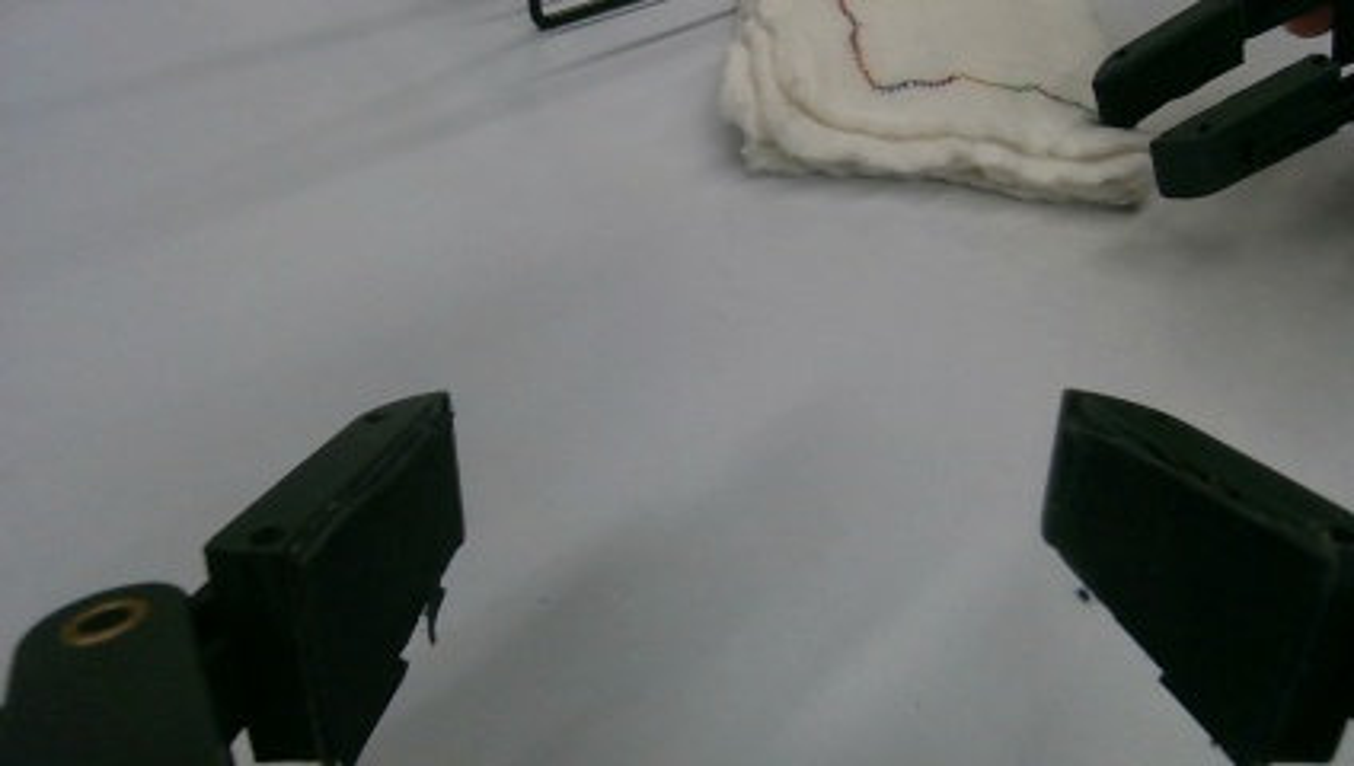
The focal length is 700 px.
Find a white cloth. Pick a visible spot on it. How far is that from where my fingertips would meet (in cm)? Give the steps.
Where the fingertips would meet: pixel (737, 429), depth: about 11.4 cm
White cloth: pixel (914, 87), depth: about 22.0 cm
Forward = object depth - fingertip depth = 22.0 - 11.4 = 10.6 cm
Right of the fingertips: about 6.6 cm
Down from the fingertips: about -10.2 cm
Total distance = sqrt(forward^2 + right^2 + down^2) = sqrt(10.6^2 + 6.6^2 + (-10.2)^2) = 16.1 cm
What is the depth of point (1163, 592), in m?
0.073
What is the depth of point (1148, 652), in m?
0.076
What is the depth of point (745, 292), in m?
0.184
